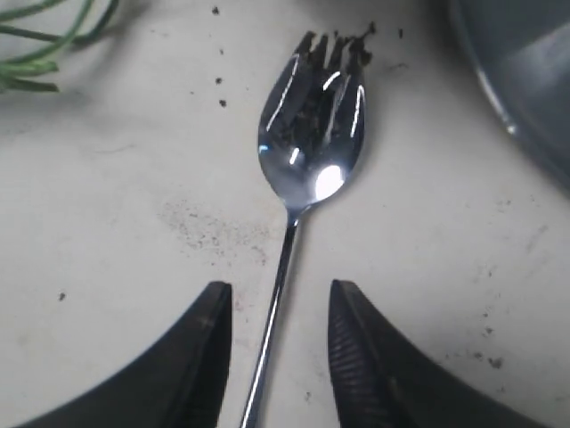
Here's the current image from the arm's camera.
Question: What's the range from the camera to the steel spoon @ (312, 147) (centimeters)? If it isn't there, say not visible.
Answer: 15.7 cm.

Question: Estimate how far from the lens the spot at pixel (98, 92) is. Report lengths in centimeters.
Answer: 16.2 cm.

